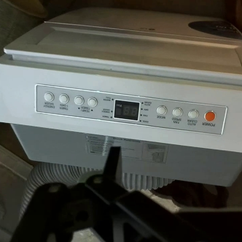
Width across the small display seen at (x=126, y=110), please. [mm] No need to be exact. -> ~40 millimetres.
